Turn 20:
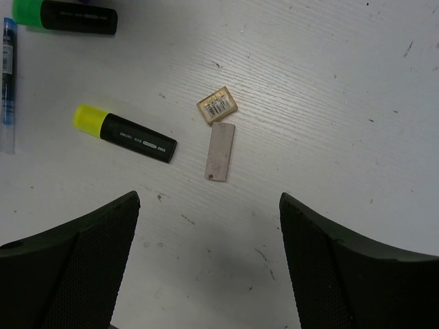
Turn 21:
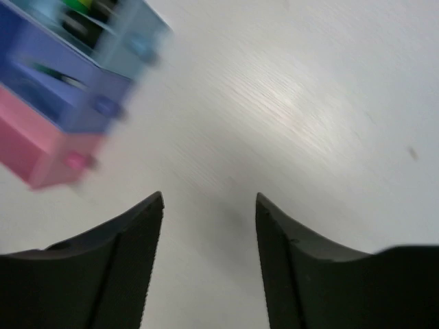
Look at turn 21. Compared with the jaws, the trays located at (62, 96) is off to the left.
